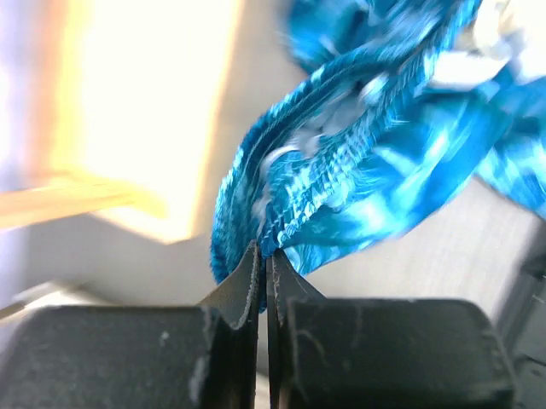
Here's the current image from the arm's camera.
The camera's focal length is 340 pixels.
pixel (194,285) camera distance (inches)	19
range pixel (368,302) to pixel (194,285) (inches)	19
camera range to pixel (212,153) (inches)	16
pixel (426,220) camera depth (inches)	15
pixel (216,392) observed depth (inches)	2
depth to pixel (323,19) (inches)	14
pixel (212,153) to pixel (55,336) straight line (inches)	15
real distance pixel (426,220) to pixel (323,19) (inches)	10
